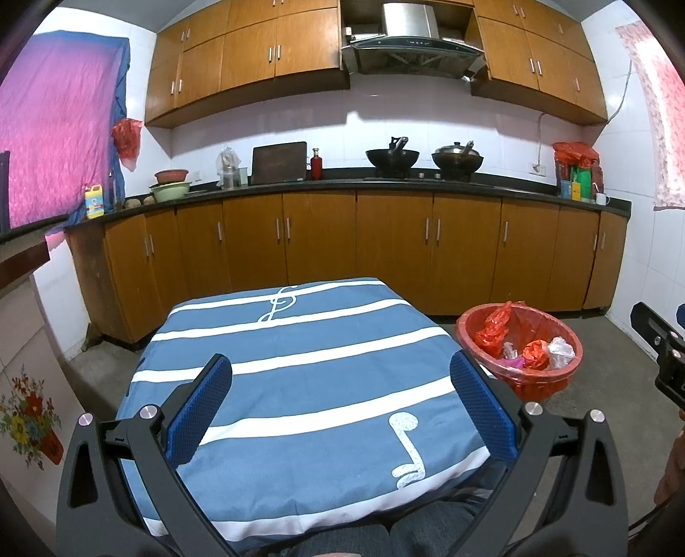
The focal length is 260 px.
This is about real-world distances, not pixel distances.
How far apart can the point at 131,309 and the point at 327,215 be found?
1.193m

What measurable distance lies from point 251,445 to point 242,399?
8.0cm

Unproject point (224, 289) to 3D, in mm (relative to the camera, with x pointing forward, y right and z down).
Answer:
(1516, -724, 70)

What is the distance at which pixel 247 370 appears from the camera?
361 mm

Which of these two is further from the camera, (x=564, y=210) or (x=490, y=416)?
(x=564, y=210)

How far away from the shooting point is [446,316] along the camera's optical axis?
141.6 cm

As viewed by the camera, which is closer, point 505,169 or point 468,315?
point 468,315

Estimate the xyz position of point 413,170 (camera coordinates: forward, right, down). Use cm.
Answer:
(160.9, 47.4, -71.8)

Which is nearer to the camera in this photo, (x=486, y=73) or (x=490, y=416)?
(x=490, y=416)

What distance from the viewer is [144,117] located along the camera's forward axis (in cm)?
136.9

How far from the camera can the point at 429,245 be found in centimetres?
125.4

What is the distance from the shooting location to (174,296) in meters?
1.427

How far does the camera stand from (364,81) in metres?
1.471

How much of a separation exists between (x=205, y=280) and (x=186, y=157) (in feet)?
3.995

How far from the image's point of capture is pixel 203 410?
3.26 inches

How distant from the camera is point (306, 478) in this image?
0.658 ft

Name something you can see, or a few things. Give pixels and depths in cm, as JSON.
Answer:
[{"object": "blue-and-white striped tablecloth", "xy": [300, 369], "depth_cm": 37.1}]

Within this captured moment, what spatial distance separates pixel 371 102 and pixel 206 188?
1.458 meters
